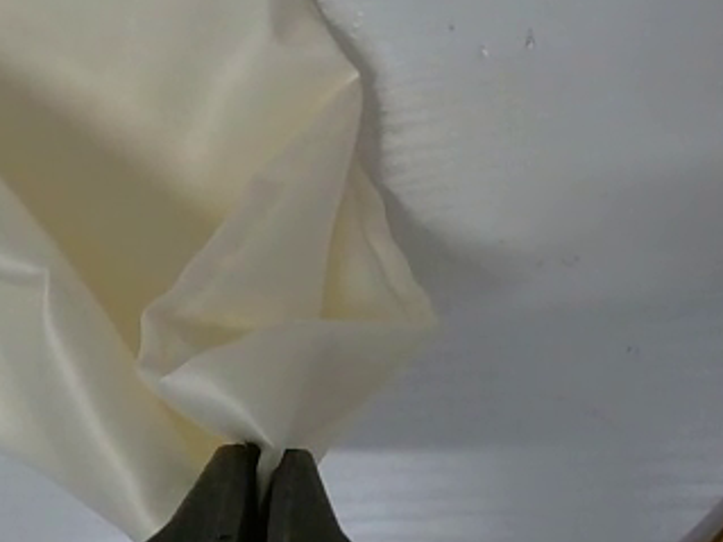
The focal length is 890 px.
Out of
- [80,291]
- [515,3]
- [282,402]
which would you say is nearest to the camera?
[282,402]

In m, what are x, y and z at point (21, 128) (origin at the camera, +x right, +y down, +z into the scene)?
(-0.081, -0.034, 0.211)

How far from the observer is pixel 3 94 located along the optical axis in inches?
8.29

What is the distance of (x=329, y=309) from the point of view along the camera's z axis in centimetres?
18.7

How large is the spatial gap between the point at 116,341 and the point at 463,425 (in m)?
0.086

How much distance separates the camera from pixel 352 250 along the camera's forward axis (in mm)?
193

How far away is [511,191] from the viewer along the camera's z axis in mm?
197

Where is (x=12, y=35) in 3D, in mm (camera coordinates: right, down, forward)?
(-82, -55, 208)

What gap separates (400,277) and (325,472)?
0.174 ft

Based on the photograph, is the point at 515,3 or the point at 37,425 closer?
the point at 515,3

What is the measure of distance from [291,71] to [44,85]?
60 mm

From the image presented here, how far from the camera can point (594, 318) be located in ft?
0.651

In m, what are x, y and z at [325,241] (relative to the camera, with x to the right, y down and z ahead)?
(-0.008, -0.006, 0.188)

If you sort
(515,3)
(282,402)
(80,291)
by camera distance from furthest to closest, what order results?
(80,291) → (515,3) → (282,402)

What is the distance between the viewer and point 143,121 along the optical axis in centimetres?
20.5

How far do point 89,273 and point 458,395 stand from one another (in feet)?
0.305

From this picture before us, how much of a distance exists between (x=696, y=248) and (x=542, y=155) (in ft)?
0.124

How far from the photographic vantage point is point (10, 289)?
0.216m

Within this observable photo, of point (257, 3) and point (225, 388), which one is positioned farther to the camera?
point (257, 3)

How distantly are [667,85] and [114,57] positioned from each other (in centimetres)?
11.9

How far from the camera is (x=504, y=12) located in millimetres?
191

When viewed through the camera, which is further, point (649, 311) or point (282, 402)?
point (649, 311)

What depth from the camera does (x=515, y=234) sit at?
198 mm
